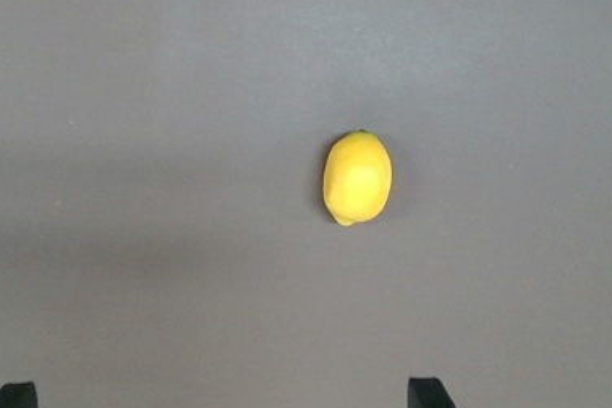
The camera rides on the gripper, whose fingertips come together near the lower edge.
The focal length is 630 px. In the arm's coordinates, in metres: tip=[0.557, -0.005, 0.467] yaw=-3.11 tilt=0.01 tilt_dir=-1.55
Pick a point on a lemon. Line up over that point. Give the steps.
Lemon: at (358, 178)
Spot straight below the gripper: (249, 175)
Offset right in the picture ≈ 0.101 m
Offset up in the picture ≈ 0.003 m
Picture right, in the arm's axes = (cos(yaw), sin(yaw)) = (cos(-3.11), sin(-3.11)) = (-1.000, -0.032)
Picture up, in the arm's axes = (-sin(yaw), cos(yaw)) = (0.032, -1.000)
Move = offset right × picture right + offset up × picture up = 0.101 × (-1.000, -0.032) + 0.003 × (0.032, -1.000) = (-0.101, -0.006) m
New position = tip + move = (0.557, -0.005) + (-0.101, -0.006) = (0.456, -0.011) m
Distance to move = √((-0.101)² + (-0.006)²) = 0.101 m
Lined up before the move (within 0.02 m)? 0.101 ≥ 0.02, so no
